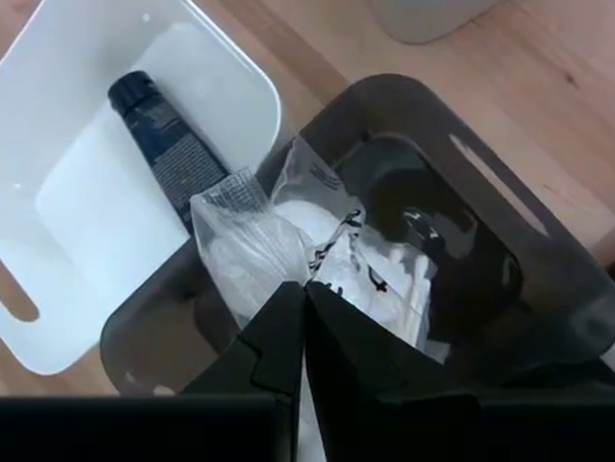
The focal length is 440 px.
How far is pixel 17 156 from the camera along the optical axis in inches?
10.46

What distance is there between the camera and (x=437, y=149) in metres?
0.182

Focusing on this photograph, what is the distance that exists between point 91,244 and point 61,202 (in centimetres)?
3.8

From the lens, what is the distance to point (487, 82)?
0.245 m

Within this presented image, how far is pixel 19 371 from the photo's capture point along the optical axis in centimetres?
31.7

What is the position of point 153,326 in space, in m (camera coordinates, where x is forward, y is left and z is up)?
(0.210, 0.075, -0.046)

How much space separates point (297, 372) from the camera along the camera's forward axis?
0.213 ft

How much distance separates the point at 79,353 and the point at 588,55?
303 mm

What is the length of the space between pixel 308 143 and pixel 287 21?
12.1cm

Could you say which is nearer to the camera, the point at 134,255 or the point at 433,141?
the point at 433,141

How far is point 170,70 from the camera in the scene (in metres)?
0.277

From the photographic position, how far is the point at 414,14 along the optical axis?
9.72 inches

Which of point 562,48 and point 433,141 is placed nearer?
point 433,141

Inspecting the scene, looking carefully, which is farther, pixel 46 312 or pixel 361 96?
pixel 46 312

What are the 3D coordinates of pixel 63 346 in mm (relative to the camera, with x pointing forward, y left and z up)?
(233, 135, -64)

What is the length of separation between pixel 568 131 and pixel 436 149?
0.336ft

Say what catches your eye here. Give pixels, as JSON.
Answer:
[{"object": "white packet", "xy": [259, 240]}, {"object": "dark grey tray", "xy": [543, 266]}]

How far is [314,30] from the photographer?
10.29 inches
